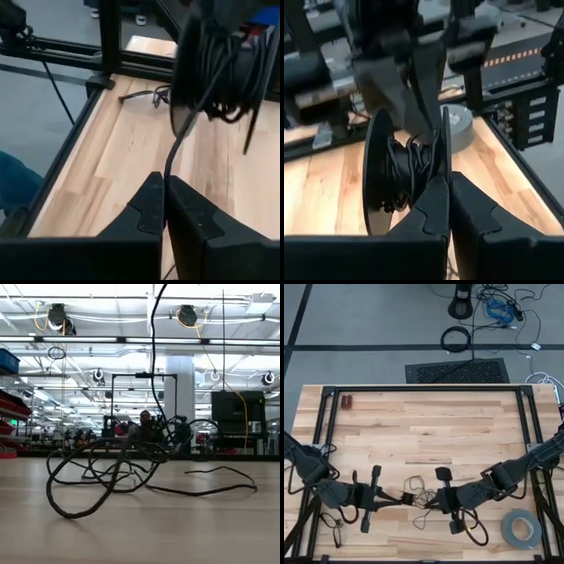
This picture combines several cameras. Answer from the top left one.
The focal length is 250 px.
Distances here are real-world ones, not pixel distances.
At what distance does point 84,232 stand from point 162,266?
0.112 m

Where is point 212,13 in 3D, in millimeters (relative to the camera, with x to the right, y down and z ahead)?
(35, -61, 121)

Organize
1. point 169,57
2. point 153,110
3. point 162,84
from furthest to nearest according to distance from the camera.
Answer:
1. point 169,57
2. point 162,84
3. point 153,110

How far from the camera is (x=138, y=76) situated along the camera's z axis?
0.563m

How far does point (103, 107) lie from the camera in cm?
49.8

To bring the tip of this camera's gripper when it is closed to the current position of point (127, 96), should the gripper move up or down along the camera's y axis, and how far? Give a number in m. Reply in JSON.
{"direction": "up", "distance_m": 0.107}

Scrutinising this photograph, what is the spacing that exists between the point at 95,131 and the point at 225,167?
23.5cm

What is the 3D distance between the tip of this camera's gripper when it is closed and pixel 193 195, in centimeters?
2.7

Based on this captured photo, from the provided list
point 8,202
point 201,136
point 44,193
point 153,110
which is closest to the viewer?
point 44,193

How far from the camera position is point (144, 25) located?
2.283 m

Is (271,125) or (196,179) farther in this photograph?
(271,125)

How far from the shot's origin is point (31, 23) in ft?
7.248

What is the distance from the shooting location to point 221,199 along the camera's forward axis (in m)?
0.378

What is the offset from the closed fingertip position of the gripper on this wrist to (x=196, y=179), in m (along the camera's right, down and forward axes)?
(0.078, 0.043, 0.290)

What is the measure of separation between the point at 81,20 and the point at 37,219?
7.539 ft

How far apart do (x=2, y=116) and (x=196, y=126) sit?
1.390m

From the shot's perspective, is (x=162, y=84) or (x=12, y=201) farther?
(x=12, y=201)

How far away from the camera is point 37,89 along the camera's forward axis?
5.488 ft

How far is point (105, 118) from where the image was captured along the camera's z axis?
479 millimetres

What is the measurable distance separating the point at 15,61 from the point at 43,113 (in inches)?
25.40

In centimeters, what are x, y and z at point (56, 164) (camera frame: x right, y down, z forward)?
(-13.5, 4.0, 40.6)

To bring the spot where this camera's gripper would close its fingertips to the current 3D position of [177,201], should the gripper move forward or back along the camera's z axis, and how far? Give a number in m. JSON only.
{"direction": "back", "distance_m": 0.029}

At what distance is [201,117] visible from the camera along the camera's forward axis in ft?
1.616

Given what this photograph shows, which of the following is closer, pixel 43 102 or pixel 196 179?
pixel 196 179

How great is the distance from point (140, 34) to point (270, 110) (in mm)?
1888

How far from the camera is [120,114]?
0.487 meters

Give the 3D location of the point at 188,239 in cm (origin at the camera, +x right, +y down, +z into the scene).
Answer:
(1.4, 2.8, 7.1)
